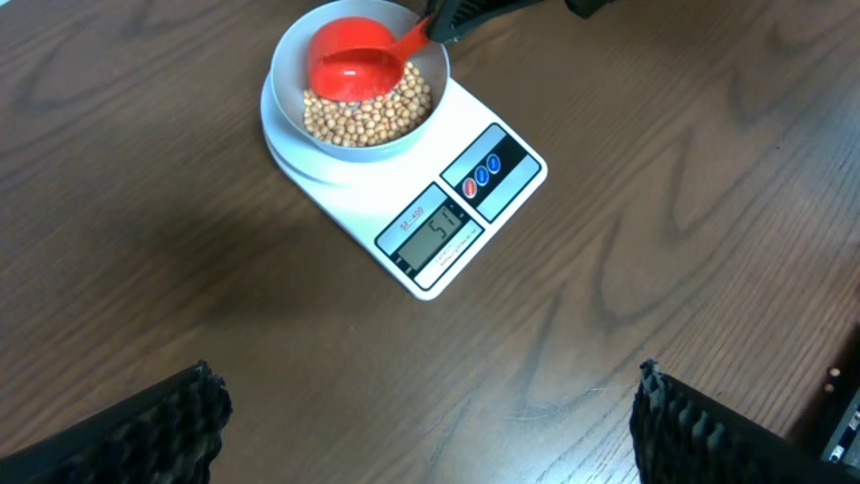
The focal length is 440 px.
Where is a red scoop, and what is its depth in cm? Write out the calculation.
Location: (356, 58)
Edges: (309, 59), (407, 59)
Size in pixels = 407 - 309 = 98 px
Physical size ≈ 6.3 cm
Depth = focal length * physical size / size in pixels = 440 * 6.3 / 98 = 28.3 cm
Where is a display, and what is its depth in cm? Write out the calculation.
Location: (437, 230)
Edges: (405, 262), (453, 214)
Size in pixels = sqrt((453 - 405)^2 + (262 - 214)^2) = 68 px
Physical size ≈ 5.2 cm
Depth = focal length * physical size / size in pixels = 440 * 5.2 / 68 = 33.6 cm
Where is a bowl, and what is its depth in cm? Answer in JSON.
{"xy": [293, 46], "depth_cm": 30.7}
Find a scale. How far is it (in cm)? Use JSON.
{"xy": [422, 203], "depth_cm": 33.7}
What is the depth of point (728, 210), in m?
0.374
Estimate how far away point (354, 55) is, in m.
0.282
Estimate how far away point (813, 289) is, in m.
0.358
